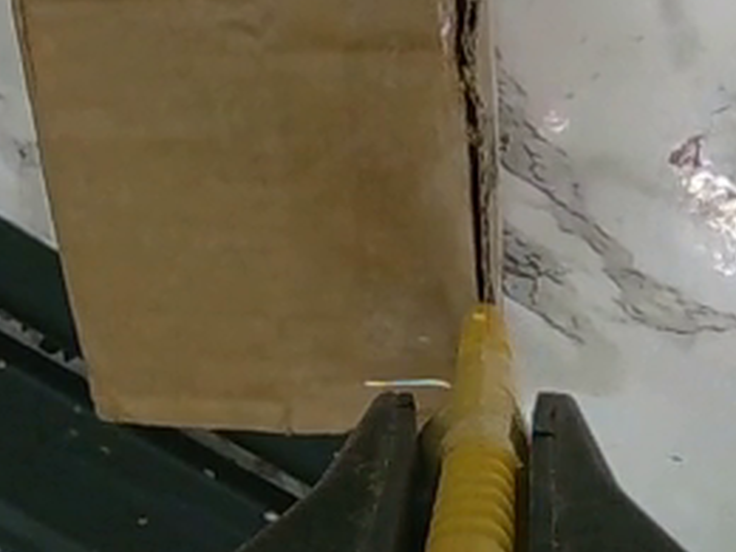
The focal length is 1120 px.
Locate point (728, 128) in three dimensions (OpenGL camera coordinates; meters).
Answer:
(0.080, 0.033, -0.239)

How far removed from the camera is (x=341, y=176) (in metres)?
0.179

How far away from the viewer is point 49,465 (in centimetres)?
31.6

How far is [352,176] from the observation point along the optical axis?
17.9cm

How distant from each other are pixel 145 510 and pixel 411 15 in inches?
7.67

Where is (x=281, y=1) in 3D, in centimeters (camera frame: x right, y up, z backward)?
(-1.2, 4.1, -16.8)

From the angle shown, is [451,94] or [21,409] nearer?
[451,94]

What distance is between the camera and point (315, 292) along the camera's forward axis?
0.189 m

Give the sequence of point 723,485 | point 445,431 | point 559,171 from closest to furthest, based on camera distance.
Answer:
1. point 445,431
2. point 559,171
3. point 723,485

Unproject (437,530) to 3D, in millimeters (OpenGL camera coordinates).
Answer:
(6, -23, -100)

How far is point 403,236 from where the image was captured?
182 mm

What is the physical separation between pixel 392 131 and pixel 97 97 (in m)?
0.046

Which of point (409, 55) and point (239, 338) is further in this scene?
point (239, 338)

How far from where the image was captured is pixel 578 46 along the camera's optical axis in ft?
0.779

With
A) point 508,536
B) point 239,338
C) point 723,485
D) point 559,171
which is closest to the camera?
point 508,536

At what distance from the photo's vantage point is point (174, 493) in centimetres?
31.3

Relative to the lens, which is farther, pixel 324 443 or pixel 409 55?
pixel 324 443

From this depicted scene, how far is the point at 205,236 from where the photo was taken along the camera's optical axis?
0.188m

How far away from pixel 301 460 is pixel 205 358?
0.112 m

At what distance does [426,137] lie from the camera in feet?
0.572

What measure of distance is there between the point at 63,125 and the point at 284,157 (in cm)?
3.5

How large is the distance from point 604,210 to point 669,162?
0.062 feet

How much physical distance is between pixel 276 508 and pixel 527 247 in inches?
4.19
